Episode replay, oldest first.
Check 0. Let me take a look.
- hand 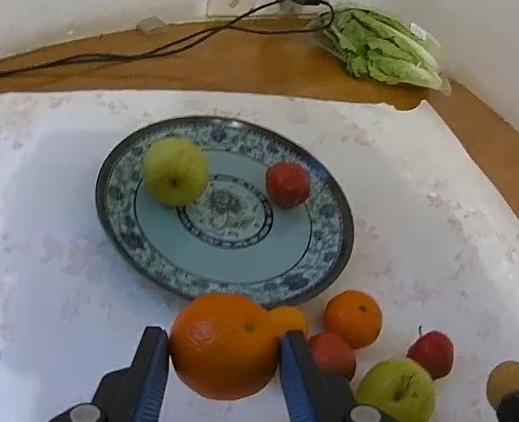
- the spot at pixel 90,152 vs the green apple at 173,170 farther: The spot at pixel 90,152.
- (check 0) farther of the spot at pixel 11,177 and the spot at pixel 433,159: The spot at pixel 433,159.
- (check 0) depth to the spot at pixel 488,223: 14 in.
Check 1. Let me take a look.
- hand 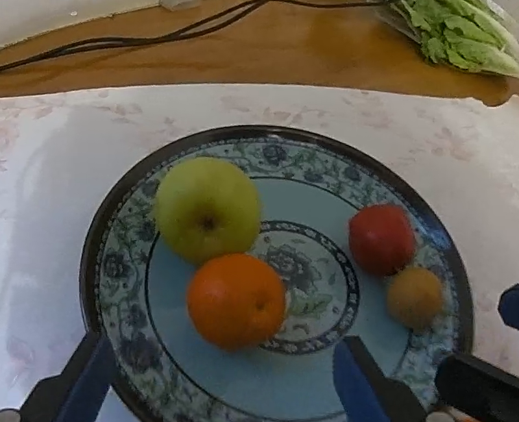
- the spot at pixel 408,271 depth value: 6 in.
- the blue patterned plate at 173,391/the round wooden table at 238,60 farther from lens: The round wooden table.
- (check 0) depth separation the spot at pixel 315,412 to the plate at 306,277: 6 in.
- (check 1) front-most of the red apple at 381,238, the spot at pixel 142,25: The red apple at 381,238.
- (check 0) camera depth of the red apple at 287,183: 11 in.
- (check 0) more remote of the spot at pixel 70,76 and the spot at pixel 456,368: The spot at pixel 70,76.
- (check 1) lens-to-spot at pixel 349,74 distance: 13 in.
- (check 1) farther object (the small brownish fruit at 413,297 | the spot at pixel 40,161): The spot at pixel 40,161.
